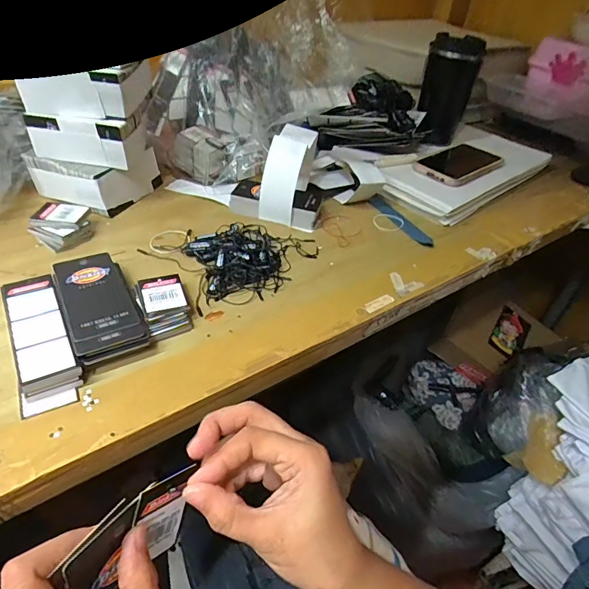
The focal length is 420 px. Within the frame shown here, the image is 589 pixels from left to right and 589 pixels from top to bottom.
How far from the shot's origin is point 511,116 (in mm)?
886

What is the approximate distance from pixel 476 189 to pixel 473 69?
21.4cm

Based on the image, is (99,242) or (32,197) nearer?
(99,242)

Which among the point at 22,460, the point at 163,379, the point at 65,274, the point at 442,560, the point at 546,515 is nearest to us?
the point at 22,460

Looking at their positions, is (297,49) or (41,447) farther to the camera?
(297,49)

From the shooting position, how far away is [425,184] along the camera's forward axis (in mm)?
602

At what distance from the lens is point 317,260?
47.0 cm

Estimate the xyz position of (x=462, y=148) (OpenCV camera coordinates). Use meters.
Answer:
(0.278, -0.242, 0.694)

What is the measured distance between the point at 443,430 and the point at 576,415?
277 millimetres

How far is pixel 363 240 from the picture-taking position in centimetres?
51.4

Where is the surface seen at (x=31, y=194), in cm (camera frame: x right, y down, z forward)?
(-31.8, -12.1, 50.6)

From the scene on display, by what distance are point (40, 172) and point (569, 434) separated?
808 millimetres

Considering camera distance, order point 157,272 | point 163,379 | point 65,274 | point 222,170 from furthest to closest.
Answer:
point 222,170
point 157,272
point 65,274
point 163,379

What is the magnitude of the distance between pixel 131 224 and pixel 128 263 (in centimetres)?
7.5

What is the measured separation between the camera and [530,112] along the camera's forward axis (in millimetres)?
825

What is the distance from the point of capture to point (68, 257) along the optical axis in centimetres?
42.8

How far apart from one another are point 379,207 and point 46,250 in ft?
1.362

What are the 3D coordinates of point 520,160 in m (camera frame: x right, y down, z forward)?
(0.358, -0.212, 0.661)

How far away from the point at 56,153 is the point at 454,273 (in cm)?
47.7

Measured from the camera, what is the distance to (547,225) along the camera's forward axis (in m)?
0.582

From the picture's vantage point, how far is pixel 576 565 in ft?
2.052

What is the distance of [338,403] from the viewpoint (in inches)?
41.41

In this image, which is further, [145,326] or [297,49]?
[297,49]
